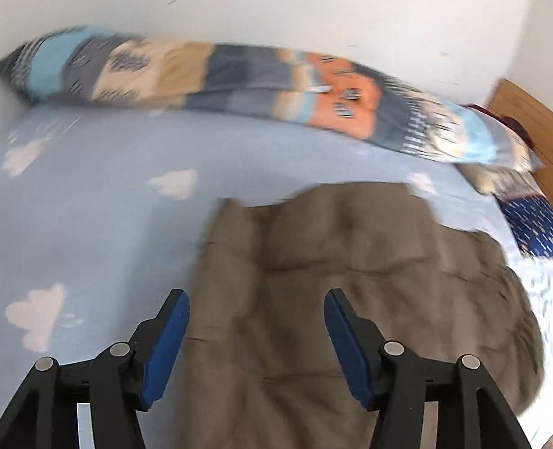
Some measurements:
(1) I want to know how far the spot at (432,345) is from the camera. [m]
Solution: 0.199 m
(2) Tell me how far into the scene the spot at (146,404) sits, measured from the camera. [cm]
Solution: 5.7 cm
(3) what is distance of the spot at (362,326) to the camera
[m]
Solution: 0.086 m
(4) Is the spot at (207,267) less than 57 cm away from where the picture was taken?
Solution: Yep
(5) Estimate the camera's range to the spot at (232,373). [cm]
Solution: 18.7 cm
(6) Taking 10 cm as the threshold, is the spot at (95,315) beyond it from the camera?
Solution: Yep
